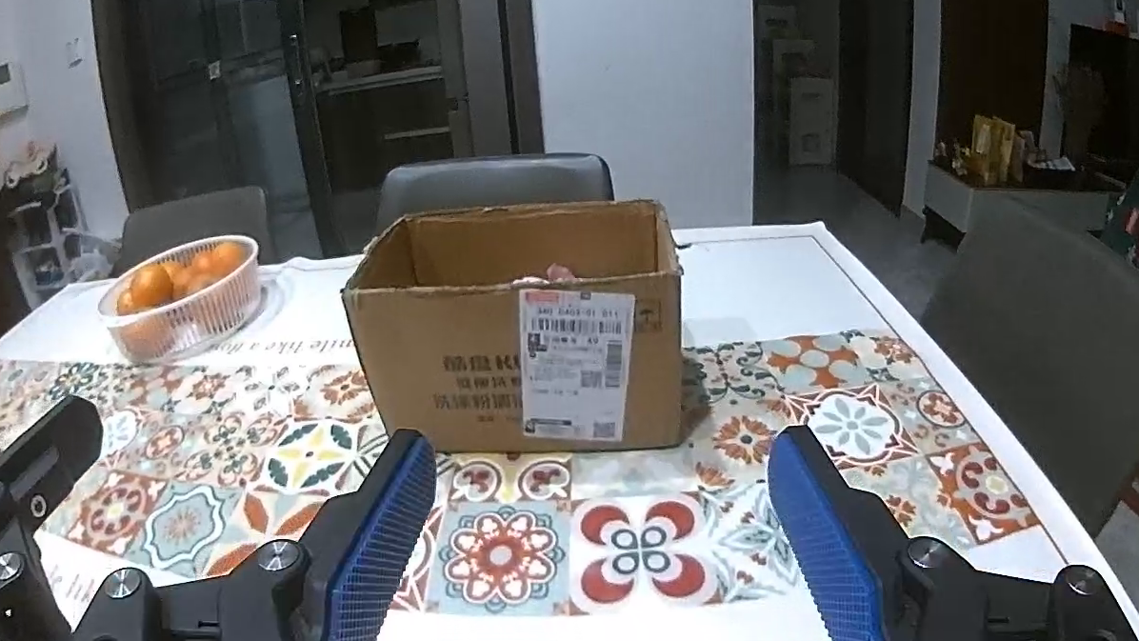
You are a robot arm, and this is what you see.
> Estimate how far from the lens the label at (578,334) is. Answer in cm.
approximately 38.4 cm
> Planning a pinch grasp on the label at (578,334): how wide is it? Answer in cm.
approximately 7.2 cm
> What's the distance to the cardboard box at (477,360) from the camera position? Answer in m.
approximately 0.395 m
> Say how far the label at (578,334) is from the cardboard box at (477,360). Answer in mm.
approximately 73 mm
